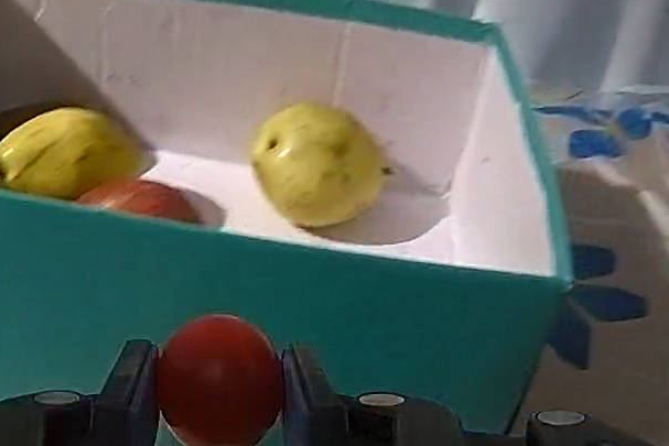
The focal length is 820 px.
<question>To bring the camera into contact with one of the red tomato near column 218, row 377 or the yellow pear near column 316, row 163, which needs more travel? Return JSON.</question>
<answer>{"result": "the yellow pear"}</answer>
<question>When painting this scene from back to front, would the red tomato near column 218, row 377 be painted after the yellow pear near column 316, row 163? Return JSON.</question>
<answer>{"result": "yes"}</answer>
<question>Pushing it away from the image centre, which direction does the red tomato near column 218, row 377 go: right or left? Return JSON.</question>
<answer>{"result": "left"}</answer>
<question>In a NumPy image array indexed as img[row, col] with row 0 at the top, is the row index of the red tomato near column 218, row 377 smaller than that of the yellow pear near column 316, row 163? Return JSON.</question>
<answer>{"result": "no"}</answer>
<question>To keep the red tomato near column 218, row 377 in the shot while discarding one half, right or left, which half goes? Return JSON.</question>
<answer>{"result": "right"}</answer>
